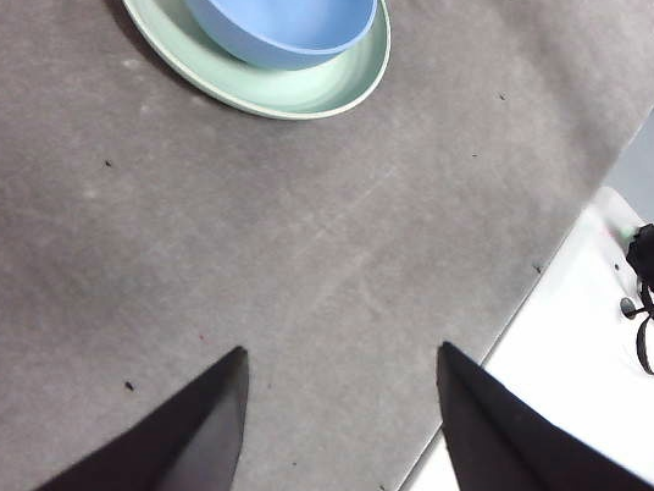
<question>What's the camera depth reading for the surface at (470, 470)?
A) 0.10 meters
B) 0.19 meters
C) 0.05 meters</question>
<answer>A</answer>
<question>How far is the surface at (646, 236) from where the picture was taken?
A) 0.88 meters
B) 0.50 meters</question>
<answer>B</answer>
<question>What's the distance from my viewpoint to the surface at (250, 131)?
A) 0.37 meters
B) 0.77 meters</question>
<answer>A</answer>
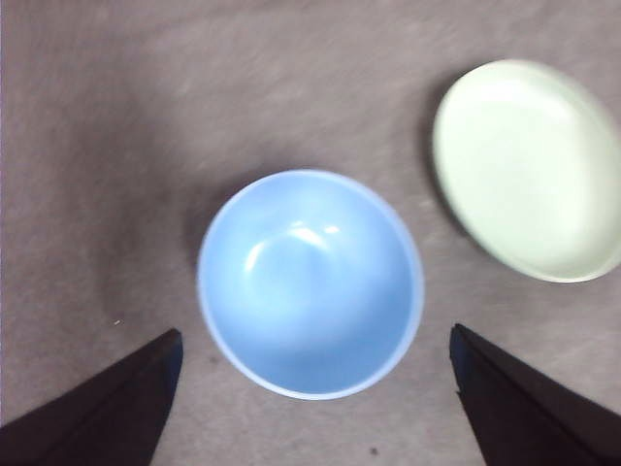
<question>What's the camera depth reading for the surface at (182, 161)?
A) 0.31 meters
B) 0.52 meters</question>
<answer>A</answer>
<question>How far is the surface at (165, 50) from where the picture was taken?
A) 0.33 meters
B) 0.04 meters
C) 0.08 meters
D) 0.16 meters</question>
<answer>A</answer>
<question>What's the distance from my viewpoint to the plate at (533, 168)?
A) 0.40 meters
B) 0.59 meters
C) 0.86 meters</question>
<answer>A</answer>
